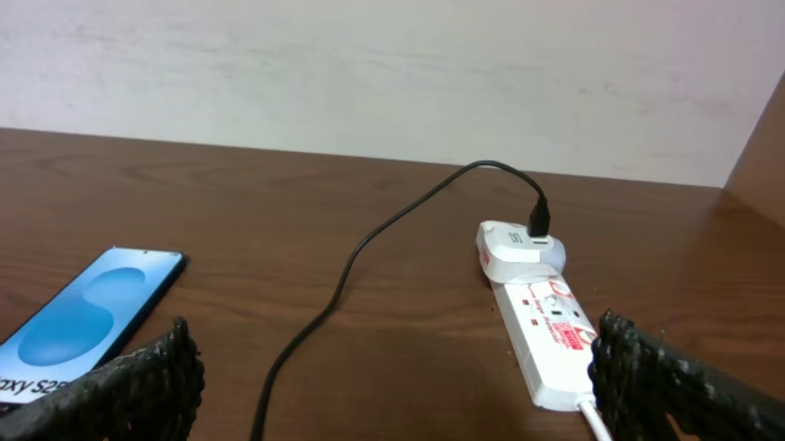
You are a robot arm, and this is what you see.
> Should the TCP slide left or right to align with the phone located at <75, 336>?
Left
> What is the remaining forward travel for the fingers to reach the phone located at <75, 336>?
15.3 centimeters
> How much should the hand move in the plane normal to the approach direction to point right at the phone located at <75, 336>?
Left by 23.1 centimeters, then down by 12.7 centimeters
